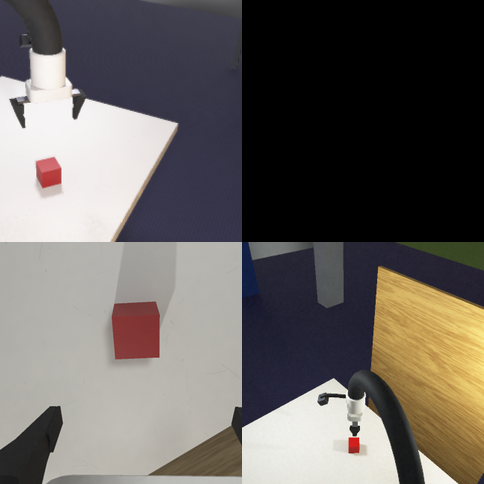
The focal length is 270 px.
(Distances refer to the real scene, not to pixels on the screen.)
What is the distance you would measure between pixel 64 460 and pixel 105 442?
0.257ft

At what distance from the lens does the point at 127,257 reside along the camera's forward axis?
10.85 inches

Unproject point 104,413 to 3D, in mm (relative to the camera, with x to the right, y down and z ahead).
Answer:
(-24, 71, 374)

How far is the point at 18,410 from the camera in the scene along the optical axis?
376mm

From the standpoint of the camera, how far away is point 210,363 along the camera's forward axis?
331mm

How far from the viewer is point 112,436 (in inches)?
15.52

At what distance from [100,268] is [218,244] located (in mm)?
122

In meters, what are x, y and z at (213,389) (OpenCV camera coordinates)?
(0.121, 0.034, 0.349)

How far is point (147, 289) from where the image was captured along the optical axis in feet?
0.952

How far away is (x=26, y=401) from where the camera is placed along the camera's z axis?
368 millimetres

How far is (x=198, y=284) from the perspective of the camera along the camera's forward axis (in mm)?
286

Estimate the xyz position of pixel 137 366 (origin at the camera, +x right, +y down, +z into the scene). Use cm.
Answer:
(2.1, 0.4, 33.6)

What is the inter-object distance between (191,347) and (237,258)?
4.19 inches

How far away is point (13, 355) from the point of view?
1.096ft

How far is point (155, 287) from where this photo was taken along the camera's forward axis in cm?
28.9

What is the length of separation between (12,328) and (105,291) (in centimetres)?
12.0
